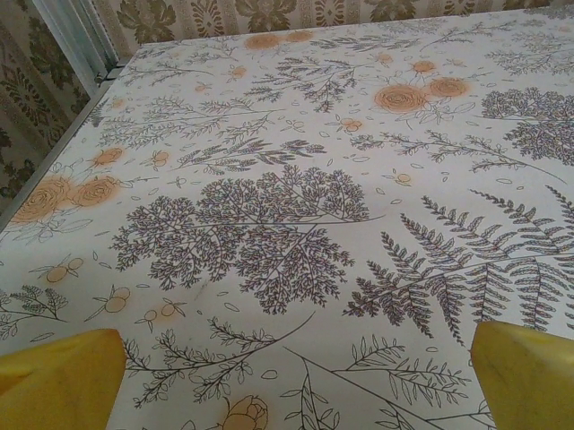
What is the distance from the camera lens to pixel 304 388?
14.8 centimetres

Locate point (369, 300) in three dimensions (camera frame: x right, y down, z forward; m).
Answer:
(0.039, 0.042, 0.171)

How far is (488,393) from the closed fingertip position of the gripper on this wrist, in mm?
50

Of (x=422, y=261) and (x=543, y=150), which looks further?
(x=543, y=150)

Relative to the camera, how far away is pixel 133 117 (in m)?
0.307

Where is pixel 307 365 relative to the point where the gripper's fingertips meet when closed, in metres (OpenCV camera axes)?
(0.006, 0.032, 0.060)

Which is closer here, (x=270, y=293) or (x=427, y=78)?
(x=270, y=293)

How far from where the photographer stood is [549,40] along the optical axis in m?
0.315

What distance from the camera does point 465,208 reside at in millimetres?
201

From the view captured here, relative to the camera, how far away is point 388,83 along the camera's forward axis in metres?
0.297

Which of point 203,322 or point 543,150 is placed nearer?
point 203,322

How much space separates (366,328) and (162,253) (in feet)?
0.398

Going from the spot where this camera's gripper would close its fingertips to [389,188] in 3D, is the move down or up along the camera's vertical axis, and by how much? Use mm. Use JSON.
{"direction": "up", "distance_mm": 51}

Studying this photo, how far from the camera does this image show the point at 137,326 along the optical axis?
6.89 inches

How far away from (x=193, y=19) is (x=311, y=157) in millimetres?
281

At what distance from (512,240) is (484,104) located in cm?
13.1

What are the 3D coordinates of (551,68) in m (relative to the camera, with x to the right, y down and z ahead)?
(0.216, -0.122, 0.286)

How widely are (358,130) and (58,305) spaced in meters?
0.221

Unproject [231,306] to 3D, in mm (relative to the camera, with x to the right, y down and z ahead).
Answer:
(-29, 46, 177)

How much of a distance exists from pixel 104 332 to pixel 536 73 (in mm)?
350

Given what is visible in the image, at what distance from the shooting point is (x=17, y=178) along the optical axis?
0.333 metres

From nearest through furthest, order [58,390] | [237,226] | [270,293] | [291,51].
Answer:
[58,390]
[270,293]
[237,226]
[291,51]

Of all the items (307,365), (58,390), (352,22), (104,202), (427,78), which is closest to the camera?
(58,390)

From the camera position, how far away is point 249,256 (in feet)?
0.642

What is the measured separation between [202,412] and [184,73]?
0.316 m

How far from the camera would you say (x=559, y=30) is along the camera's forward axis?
326mm

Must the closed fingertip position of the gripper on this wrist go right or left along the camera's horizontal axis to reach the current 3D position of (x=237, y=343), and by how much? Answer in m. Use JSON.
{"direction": "left", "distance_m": 0.027}
